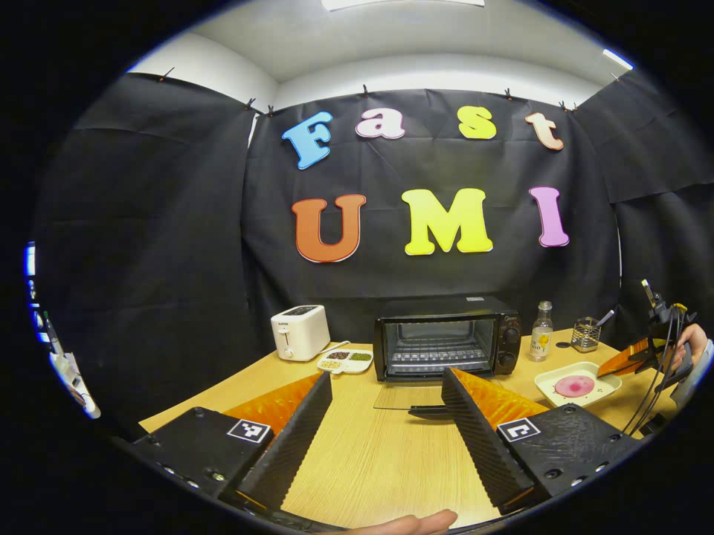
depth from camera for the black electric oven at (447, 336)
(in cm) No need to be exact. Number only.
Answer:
64
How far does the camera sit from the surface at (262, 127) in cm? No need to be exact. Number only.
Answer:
96
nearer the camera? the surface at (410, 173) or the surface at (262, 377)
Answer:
surface at (262, 377)
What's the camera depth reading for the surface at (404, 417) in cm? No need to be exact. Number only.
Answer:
35
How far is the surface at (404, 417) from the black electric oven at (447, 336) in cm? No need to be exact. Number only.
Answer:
35
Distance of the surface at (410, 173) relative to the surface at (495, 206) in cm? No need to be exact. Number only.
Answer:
37
